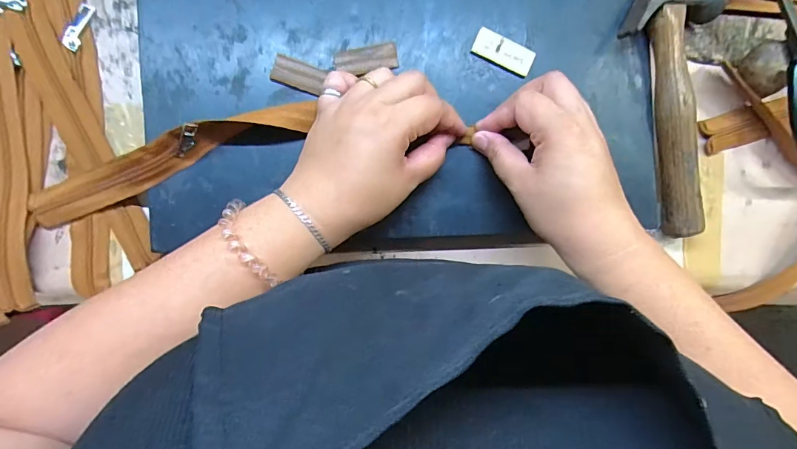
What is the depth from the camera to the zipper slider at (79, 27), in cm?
33.9
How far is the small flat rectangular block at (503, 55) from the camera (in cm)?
33.4
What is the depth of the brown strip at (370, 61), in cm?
32.8
